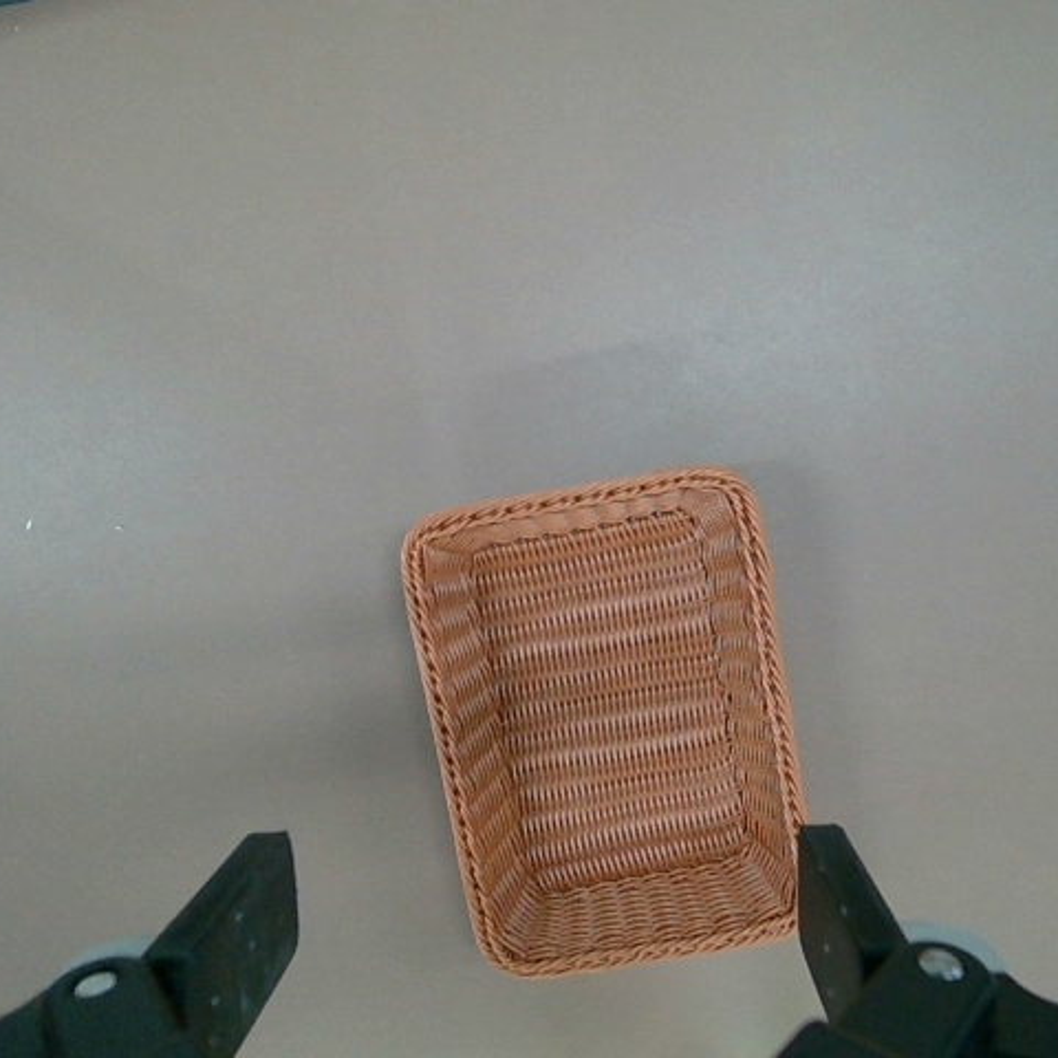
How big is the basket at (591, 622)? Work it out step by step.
Actual size ≈ 32.6 cm
Edge pixels: (572, 490), (652, 959)
Size in pixels = √((652 - 572)² + (959 - 490)²) = 476 px
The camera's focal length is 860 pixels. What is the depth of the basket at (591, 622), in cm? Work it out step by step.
Depth = focal length × actual size / size in pixels = 860 × 32.6 / 476 = 58.9 cm
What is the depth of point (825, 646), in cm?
63.1
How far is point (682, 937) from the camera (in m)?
0.588
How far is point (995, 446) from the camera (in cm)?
61.0
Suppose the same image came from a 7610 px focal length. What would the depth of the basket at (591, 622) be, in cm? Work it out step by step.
Depth = focal length × actual size / size in pixels = 7610 × 32.6 / 476 = 521.2 cm
